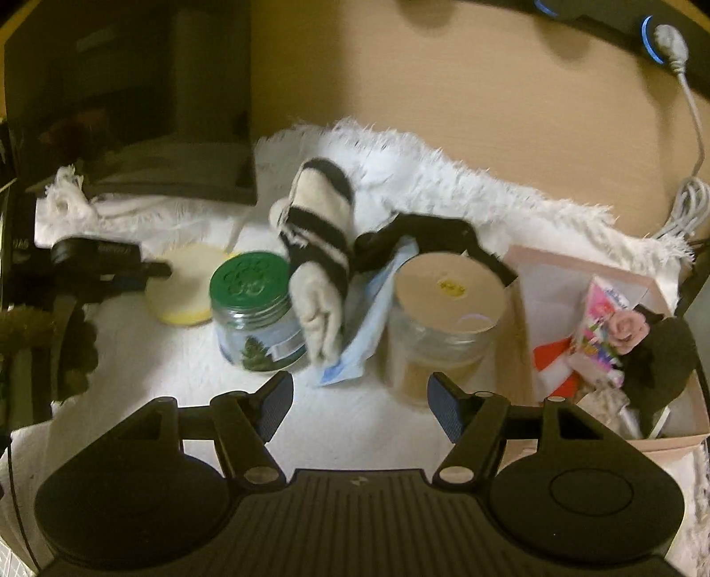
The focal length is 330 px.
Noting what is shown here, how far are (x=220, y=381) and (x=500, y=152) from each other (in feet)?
1.235

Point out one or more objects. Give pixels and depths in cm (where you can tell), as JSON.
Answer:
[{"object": "green-lidded glass jar", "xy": [255, 310]}, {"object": "grey cable", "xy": [700, 135]}, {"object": "pink box", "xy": [621, 346], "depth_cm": 21.1}, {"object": "black-and-white striped sock", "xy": [317, 248], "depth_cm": 25.5}, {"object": "rug", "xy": [355, 426], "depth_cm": 24.8}, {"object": "blue cloth", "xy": [368, 329], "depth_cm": 22.3}]

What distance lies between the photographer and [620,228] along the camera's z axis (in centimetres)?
32.2

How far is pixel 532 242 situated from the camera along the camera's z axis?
346 mm

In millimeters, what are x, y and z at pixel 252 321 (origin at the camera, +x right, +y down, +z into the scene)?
(-77, 11, 232)

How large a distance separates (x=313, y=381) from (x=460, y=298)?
0.466ft

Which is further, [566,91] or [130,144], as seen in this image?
[130,144]

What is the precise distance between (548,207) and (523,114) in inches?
4.49

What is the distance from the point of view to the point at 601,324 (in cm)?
23.0

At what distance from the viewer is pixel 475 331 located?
0.614ft

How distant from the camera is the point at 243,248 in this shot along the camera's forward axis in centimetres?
38.4

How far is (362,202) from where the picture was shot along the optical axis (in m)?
0.350

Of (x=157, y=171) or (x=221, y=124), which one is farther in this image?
(x=157, y=171)

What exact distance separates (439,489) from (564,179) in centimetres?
39.4

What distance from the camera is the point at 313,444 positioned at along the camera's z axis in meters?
0.237

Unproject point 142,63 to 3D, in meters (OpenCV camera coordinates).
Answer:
(-0.249, -0.277, 0.246)

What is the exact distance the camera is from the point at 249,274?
0.805 feet

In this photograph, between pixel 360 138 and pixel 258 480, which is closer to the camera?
pixel 258 480
